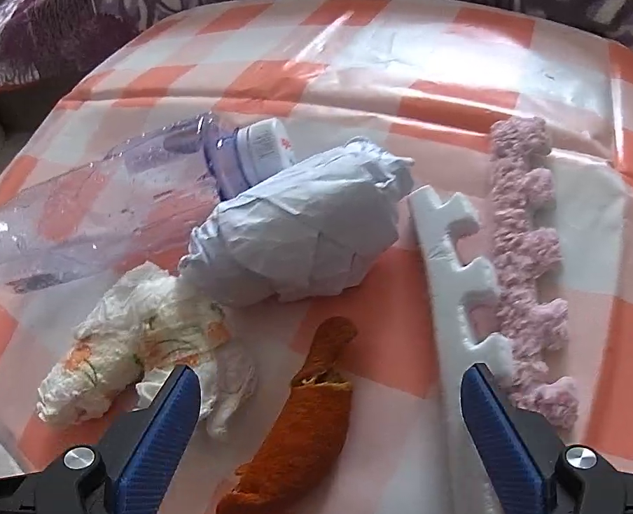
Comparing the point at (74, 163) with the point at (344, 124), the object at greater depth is the point at (74, 163).
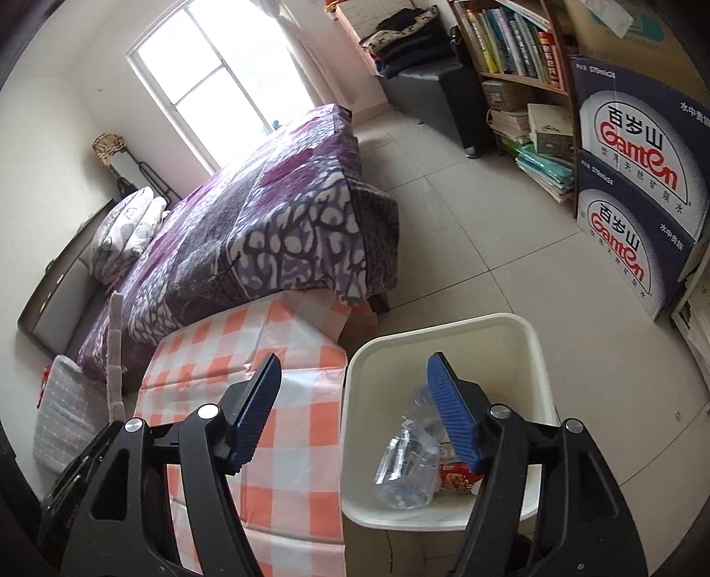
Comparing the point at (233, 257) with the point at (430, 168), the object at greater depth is the point at (430, 168).
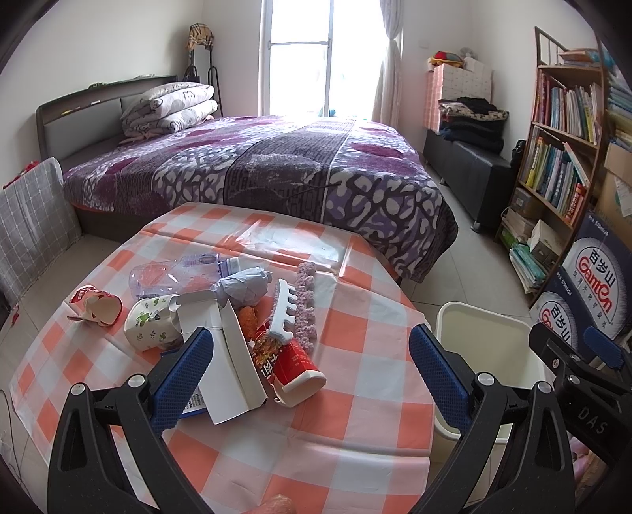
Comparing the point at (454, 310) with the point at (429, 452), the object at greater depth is the point at (454, 310).
